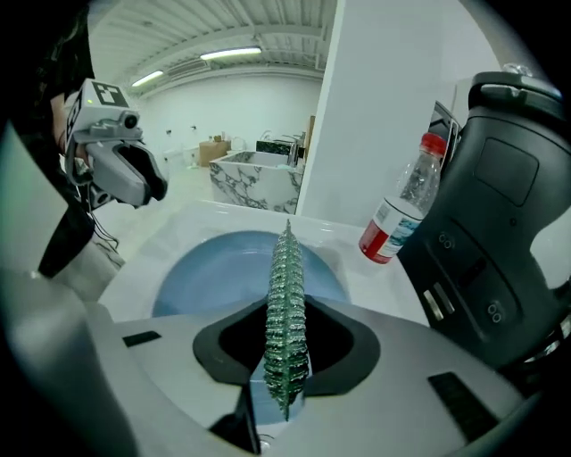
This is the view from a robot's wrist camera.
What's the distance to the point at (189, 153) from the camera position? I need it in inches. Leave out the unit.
125.2
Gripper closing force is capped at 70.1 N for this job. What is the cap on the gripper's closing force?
The closing force is capped at 70.1 N.
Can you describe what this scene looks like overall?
A gripper is over a white surface in a bright indoor room, with a ridged green object between its jaws and a round dish below. A bottle and a dark piece of equipment are to the right, and another device is held up on the left. Farther back there are white walls, ceiling lights and a marble-patterned counter.
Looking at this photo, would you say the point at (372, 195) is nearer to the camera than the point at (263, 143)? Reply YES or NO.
YES.
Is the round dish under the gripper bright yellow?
No, the round dish is blue.
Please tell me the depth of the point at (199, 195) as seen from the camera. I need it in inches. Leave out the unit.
84.0
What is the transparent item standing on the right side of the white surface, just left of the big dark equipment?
A plastic bottle
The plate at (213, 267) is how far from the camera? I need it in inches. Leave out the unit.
7.0
